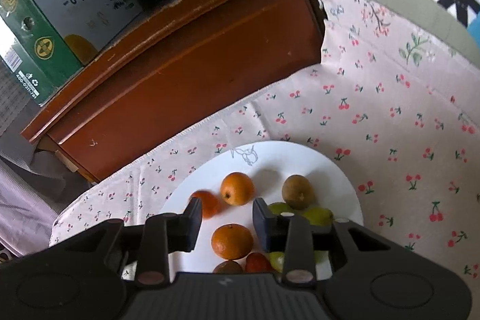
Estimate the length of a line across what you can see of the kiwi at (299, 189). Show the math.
True size ≈ 2.4 cm
Edge pixels: (284, 200), (310, 183)
Size in pixels = √((310 - 284)² + (200 - 183)²) = 31 px
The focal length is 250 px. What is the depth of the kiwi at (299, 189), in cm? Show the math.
Depth = focal length · true size / size in pixels = 250 · 2.4 / 31 = 19.4 cm
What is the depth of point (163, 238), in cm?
7.7
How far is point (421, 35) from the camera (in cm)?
13.2
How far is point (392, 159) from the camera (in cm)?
18.7
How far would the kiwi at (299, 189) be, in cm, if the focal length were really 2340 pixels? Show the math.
Depth = focal length · true size / size in pixels = 2340 · 2.4 / 31 = 181.2 cm
